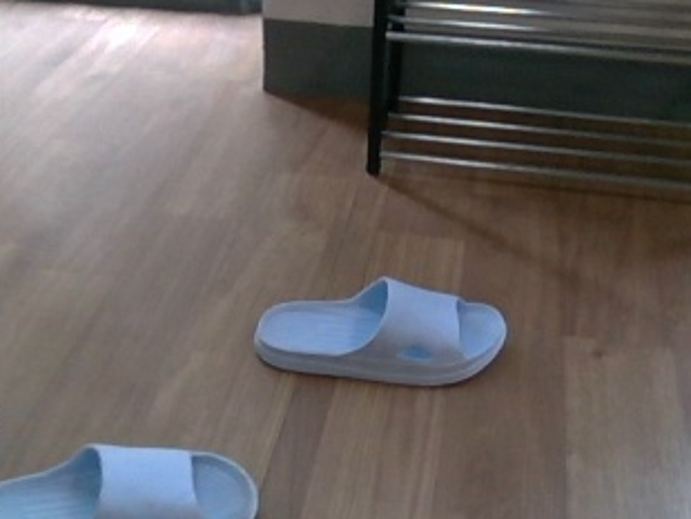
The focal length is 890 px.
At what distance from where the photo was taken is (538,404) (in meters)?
0.84

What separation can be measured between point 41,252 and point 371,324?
1.327 ft

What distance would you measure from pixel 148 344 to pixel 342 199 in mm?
355

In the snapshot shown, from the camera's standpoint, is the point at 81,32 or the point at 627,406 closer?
the point at 627,406

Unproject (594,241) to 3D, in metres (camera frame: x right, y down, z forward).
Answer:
(0.294, -0.022, 1.074)

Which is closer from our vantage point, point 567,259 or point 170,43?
point 567,259

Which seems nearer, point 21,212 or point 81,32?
point 21,212

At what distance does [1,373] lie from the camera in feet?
2.77

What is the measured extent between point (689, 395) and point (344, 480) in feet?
1.13

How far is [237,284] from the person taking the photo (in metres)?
0.97

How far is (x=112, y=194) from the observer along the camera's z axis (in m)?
1.12

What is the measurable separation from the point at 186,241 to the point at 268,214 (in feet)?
0.38

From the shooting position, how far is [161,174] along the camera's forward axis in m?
1.17

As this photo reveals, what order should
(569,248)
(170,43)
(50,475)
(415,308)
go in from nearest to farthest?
(50,475), (415,308), (569,248), (170,43)

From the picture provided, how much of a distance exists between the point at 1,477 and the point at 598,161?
85.8 cm

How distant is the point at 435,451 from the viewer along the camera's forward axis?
78.9cm

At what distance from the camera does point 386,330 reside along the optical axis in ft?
2.75

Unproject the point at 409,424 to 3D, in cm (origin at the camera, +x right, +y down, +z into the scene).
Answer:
(5.6, 14.9, 81.4)

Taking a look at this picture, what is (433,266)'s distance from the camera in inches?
40.10

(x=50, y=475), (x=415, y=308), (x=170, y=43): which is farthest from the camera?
(x=170, y=43)

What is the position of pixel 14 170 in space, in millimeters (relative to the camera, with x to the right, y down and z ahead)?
(-443, -119, 1160)

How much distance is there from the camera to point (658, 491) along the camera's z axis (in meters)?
0.76

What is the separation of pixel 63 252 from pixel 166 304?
161mm
